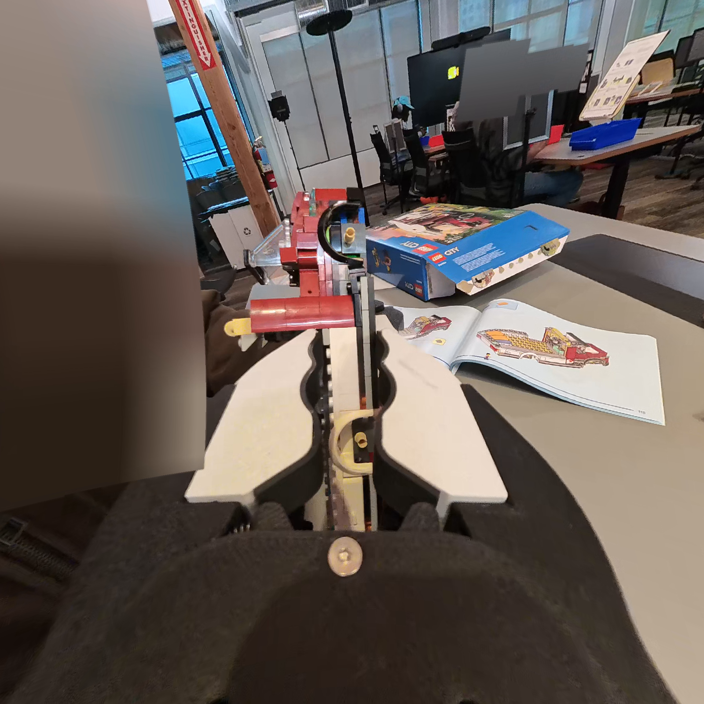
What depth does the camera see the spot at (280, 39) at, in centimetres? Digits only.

472.0

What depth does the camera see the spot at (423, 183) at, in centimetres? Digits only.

328.9

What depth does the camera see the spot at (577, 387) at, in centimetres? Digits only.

28.3

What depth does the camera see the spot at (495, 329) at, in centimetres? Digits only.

33.8

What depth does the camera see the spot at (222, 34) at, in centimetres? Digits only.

361.8

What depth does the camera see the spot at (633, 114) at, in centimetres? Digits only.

368.8

